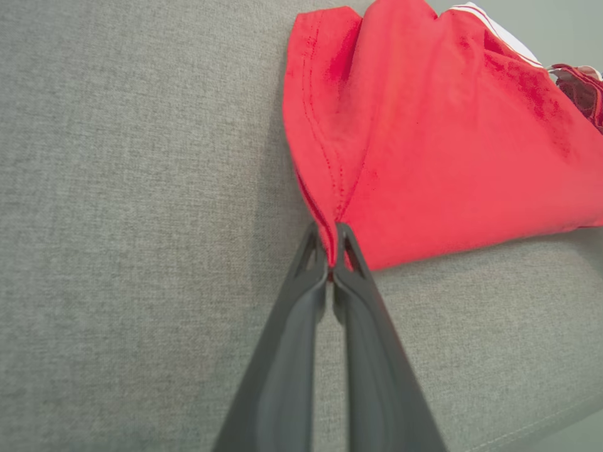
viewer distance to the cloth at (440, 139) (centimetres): 20.3
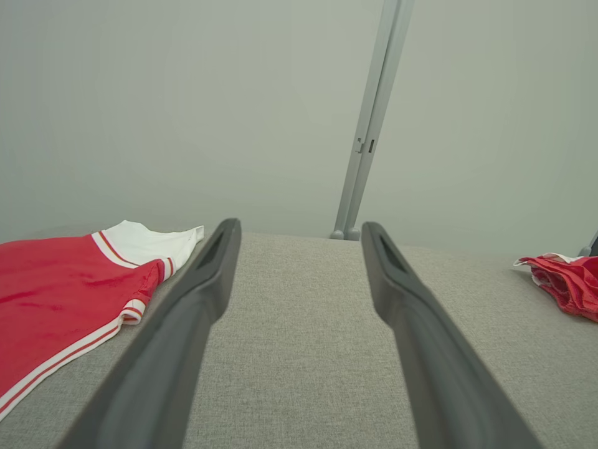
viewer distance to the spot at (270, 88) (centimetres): 65.3
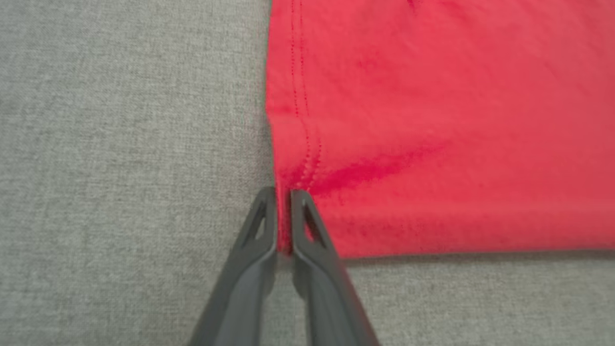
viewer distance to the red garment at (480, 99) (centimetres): 18.0
